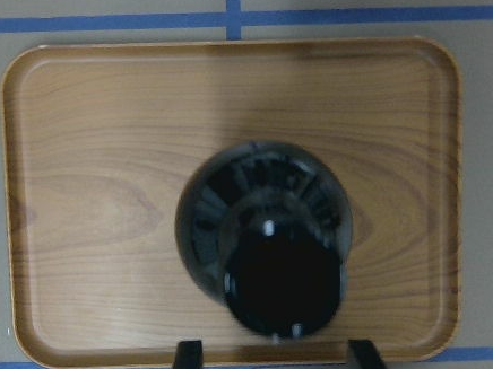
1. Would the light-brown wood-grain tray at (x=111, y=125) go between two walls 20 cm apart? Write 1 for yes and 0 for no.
0
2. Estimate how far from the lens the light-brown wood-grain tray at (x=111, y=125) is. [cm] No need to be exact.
About 36 cm.
